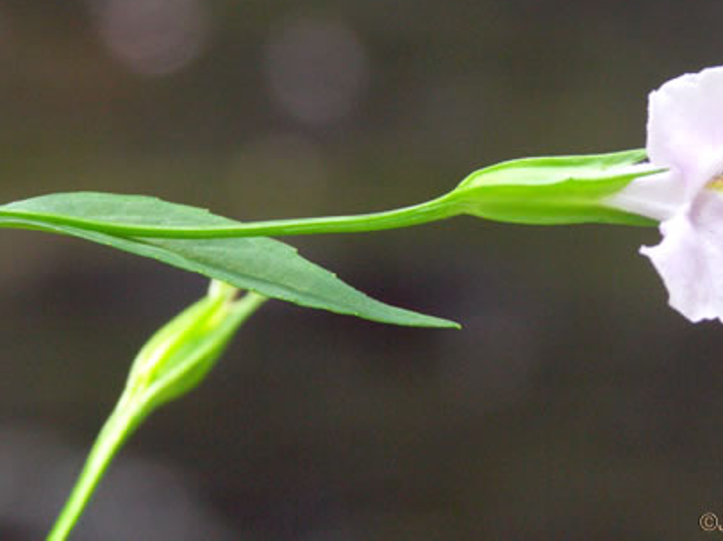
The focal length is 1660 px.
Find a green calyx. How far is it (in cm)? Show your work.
Location: (552, 190)
Endpoints: (443, 197), (661, 170)
Span in the image = √((661 − 443)² + (197 − 170)²) = 220 px
Real span ≈ 1.6 cm
Distance = focal length × real span / span in the image = 1660 × 1.6 / 220 = 12.1 cm
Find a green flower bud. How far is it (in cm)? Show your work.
Location: (186, 349)
Endpoints: (125, 406), (252, 293)
Span in the image = √((252 − 125)² + (406 − 293)²) = 170 px
Real span ≈ 1.5 cm
Distance = focal length × real span / span in the image = 1660 × 1.5 / 170 = 14.6 cm
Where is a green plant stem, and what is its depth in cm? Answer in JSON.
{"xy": [229, 229], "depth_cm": 11.6}
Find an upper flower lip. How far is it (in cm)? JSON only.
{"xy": [707, 120], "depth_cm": 11.7}
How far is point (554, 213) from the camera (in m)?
0.12
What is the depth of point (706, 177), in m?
0.12
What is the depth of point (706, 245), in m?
0.12
